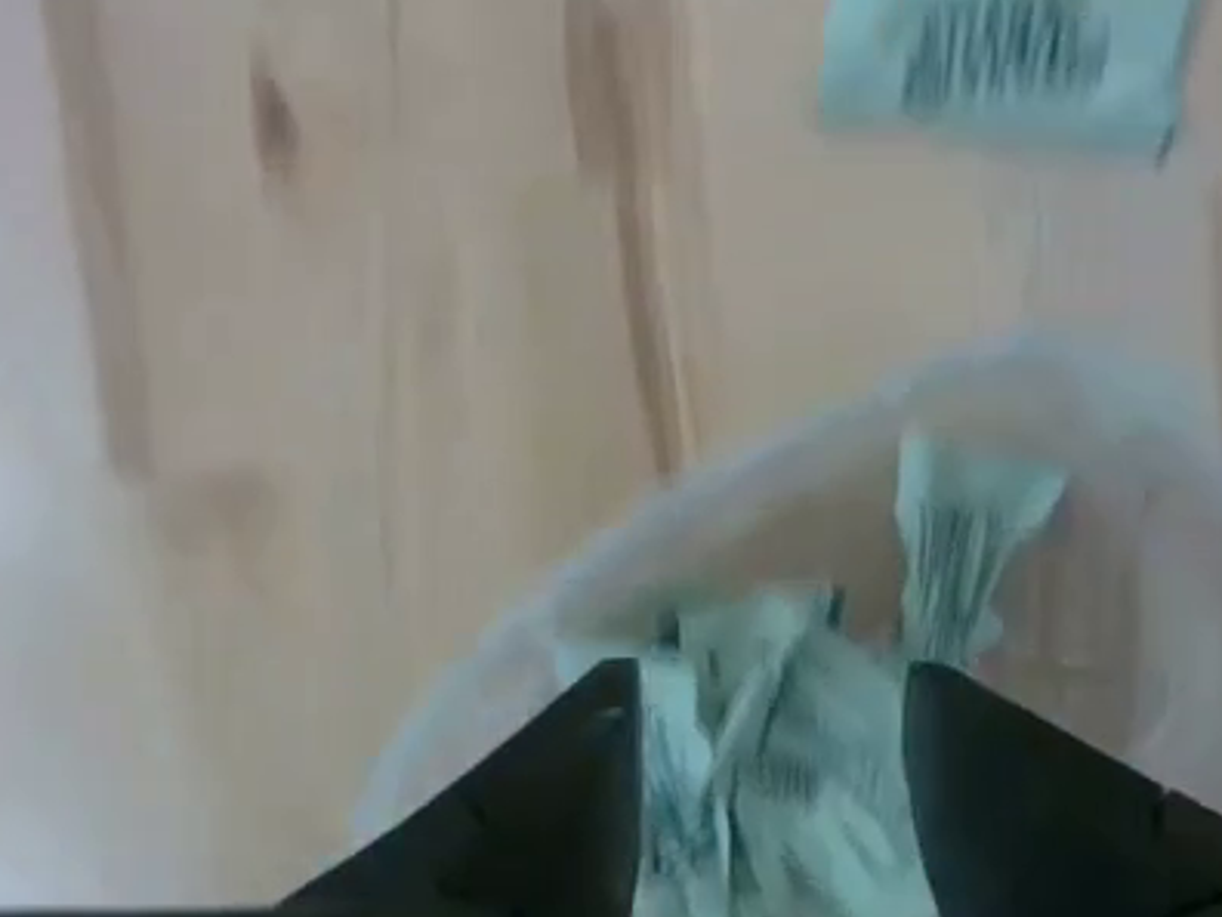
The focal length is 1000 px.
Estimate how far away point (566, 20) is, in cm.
18.5
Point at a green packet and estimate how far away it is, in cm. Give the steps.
Pixel: (979, 54)
Edge pixels: (825, 35), (1181, 62)
Span in the image = sqrt((1181 - 825)^2 + (62 - 35)^2) = 357 px
True span: about 6.0 cm
Distance = focal length * true span / span in the image = 1000 * 6.0 / 357 = 16.8 cm
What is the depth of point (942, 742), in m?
0.093
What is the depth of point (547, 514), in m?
0.194
